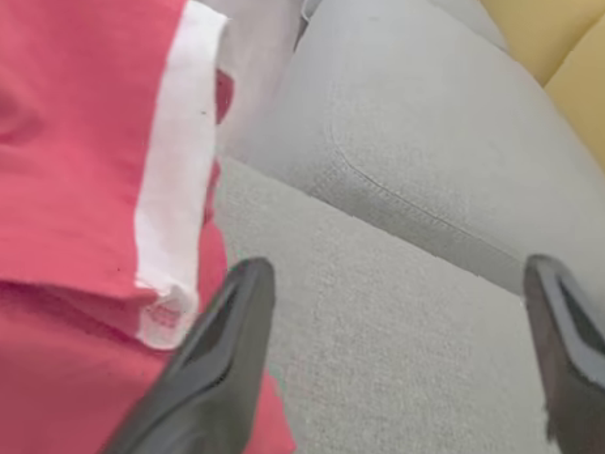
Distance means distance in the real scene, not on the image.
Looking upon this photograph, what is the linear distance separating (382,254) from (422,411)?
13.1 centimetres

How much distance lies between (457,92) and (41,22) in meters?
0.763

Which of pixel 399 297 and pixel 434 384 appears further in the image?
pixel 399 297

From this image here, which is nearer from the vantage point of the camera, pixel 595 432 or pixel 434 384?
pixel 595 432

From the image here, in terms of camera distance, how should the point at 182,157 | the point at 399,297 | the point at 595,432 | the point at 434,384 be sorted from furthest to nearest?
the point at 399,297
the point at 434,384
the point at 182,157
the point at 595,432

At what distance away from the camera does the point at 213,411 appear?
0.082 metres

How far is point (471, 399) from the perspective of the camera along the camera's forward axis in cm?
31.9

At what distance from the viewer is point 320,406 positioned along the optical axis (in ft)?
0.882

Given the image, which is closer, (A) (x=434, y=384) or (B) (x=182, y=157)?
(B) (x=182, y=157)

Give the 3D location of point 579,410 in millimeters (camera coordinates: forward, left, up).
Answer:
(81, -37, -25)

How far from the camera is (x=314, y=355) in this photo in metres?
0.293

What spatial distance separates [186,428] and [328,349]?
22.6cm

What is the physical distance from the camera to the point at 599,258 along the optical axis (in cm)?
68.0

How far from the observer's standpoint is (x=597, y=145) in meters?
1.250

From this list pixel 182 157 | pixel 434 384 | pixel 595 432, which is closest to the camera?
pixel 595 432

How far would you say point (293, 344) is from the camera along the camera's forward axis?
29.2cm

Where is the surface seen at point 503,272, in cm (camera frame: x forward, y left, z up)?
(61.0, -19.8, -4.6)

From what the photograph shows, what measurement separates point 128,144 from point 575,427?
14.6cm

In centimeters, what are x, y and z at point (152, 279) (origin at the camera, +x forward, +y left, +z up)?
(17.8, 3.9, -1.4)

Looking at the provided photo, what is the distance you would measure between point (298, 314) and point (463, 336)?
0.114m

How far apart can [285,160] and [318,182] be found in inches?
3.08

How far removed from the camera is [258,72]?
1.577 meters

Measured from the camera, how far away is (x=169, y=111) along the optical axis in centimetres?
19.3
